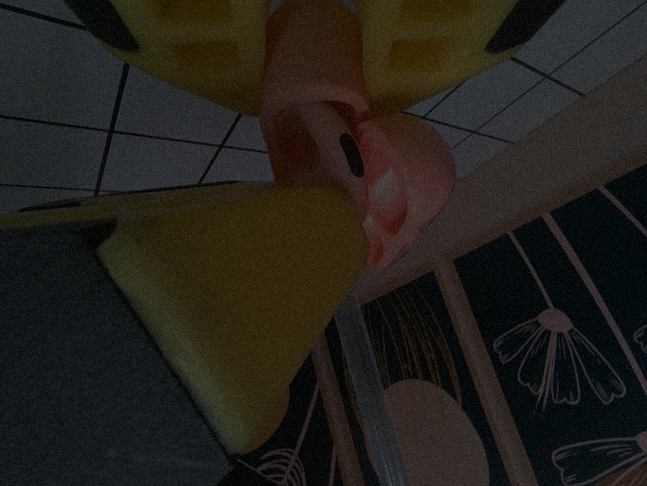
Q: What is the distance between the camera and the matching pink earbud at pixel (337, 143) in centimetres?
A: 7.0
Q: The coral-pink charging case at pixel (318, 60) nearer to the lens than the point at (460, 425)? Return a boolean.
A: true
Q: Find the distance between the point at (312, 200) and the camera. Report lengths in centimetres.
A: 6.4
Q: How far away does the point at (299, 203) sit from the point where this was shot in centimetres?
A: 6.3
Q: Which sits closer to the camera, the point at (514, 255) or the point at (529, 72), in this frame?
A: point at (529, 72)
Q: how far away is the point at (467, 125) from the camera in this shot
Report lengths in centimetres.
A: 48.9
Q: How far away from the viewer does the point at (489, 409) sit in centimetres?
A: 60.7
